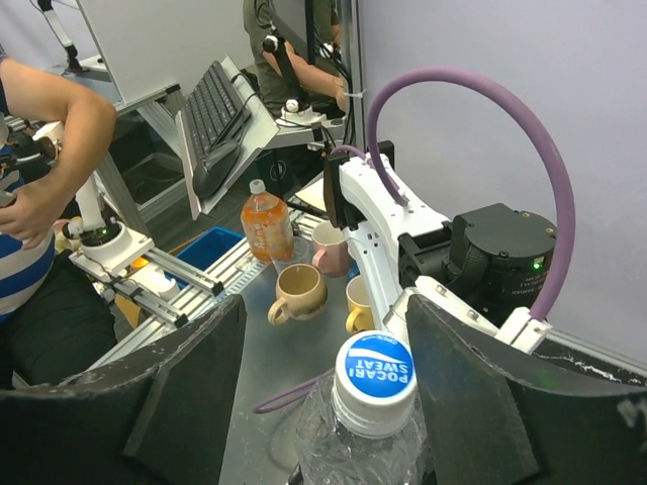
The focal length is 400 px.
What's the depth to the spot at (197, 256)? 1.605 m
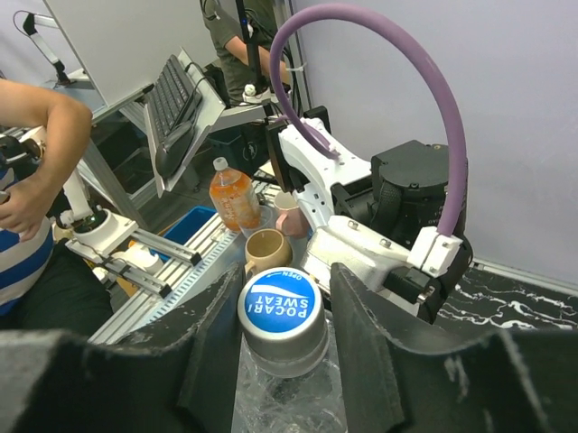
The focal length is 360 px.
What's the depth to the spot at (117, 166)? 2.603 m
